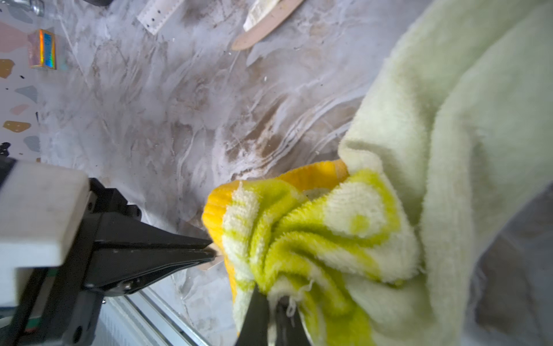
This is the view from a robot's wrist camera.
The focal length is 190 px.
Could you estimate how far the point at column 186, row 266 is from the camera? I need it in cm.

16.4

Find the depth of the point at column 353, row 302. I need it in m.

0.087

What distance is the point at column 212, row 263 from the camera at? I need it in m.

0.178

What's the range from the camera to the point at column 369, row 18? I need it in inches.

4.0

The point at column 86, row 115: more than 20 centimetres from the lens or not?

Yes

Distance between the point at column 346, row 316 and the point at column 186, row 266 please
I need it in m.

0.132

